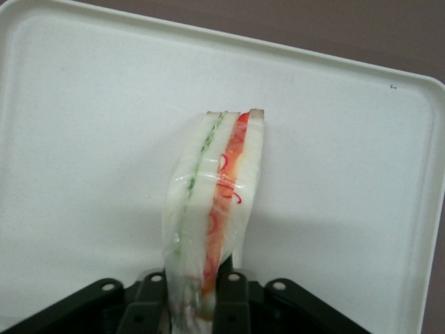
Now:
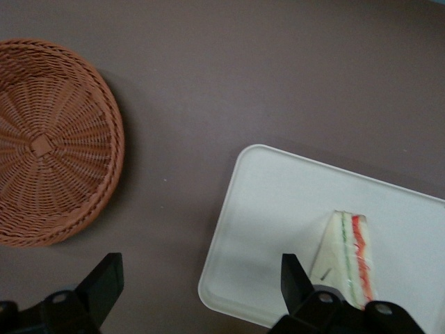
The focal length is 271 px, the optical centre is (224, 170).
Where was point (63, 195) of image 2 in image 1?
out of view
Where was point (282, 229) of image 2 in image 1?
[114, 163]
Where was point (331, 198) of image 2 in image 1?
[197, 93]
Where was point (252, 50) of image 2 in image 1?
out of view
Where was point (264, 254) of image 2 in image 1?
[87, 217]
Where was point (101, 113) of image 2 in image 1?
out of view
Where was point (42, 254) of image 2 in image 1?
out of view
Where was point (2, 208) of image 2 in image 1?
out of view
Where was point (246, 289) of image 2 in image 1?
[62, 291]
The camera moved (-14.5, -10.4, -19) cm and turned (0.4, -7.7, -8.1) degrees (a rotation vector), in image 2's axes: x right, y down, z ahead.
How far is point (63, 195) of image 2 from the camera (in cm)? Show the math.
Match in image 1: out of view, so can't triangulate
Depth: about 41.4 cm
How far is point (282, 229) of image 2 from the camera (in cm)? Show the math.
Match in image 1: (114, 163)
Lens distortion: small
With the camera's turn undone = (114, 163) rotated by (-0.4, 7.7, 8.1) degrees = (156, 153)
Parallax in x = 156 - 282 = -126 px
Pixels from centre = 156 - 224 = -68 px
Depth = (focal length * move right - pixels from centre * move ahead) / parallax = (271 * (-14.5) - (-68) * (-19)) / (-126) = (-3929.5 - 1292) / (-126) = -5221.5 / (-126) = 41.4 cm
